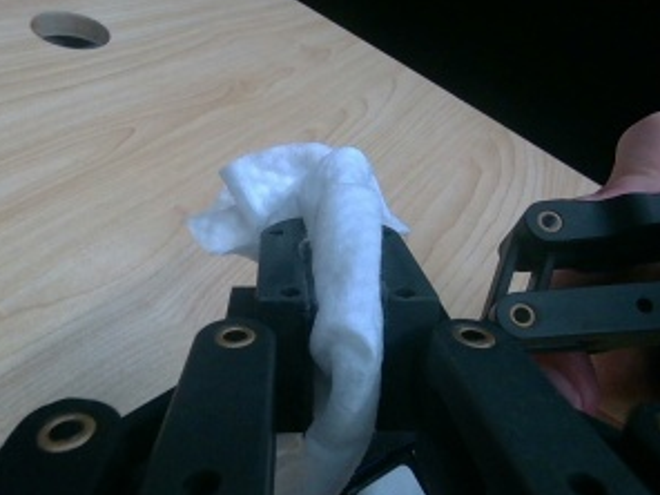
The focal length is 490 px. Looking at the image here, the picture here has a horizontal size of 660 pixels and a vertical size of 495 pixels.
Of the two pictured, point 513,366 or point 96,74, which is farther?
point 96,74

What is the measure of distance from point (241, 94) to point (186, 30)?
8.6 cm

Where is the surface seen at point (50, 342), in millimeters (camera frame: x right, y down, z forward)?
(-104, 35, 169)

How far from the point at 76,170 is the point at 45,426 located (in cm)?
20.6

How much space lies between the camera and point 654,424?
0.061m

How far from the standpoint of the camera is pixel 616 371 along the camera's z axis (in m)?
0.151

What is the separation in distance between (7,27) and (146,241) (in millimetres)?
193

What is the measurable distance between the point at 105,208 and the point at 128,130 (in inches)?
2.53

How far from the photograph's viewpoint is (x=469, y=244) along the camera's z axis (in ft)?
1.018

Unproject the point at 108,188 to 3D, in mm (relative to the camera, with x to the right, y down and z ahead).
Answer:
(-110, -29, 229)

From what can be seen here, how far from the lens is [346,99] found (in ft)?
1.247

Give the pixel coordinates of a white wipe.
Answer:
[344, 268]

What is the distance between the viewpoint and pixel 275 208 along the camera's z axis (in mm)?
102

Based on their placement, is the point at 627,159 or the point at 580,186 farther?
the point at 580,186

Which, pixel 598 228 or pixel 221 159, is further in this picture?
pixel 221 159

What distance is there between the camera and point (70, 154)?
23.4cm

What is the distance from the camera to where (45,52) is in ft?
0.924

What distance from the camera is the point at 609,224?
0.106 m
